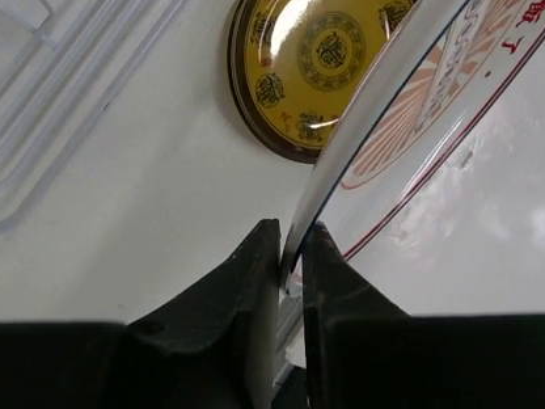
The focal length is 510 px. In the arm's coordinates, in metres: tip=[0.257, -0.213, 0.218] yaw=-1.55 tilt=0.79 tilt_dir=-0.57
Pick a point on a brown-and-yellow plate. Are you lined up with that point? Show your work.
Brown-and-yellow plate: at (313, 20)
Going straight down, the gripper lands at: (141, 128)
Error right in the image ≈ 0.113 m
Error up in the image ≈ 0.066 m
Image right, in the arm's axes = (cos(yaw), sin(yaw)) = (cos(-1.55), sin(-1.55)) = (0.021, -1.000)
Image up, in the arm's axes = (-sin(yaw), cos(yaw)) = (1.000, 0.021)
Move = error right × image right + error up × image up = 0.113 × (0.021, -1.000) + 0.066 × (1.000, 0.021) = (0.068, -0.112) m
Target = tip + move = (0.257, -0.213) + (0.068, -0.112) = (0.325, -0.325) m
Length of the move = √(0.068² + (-0.112)²) = 0.131 m
Lined up (within 0.02 m)? 0.131 ≥ 0.02, so no
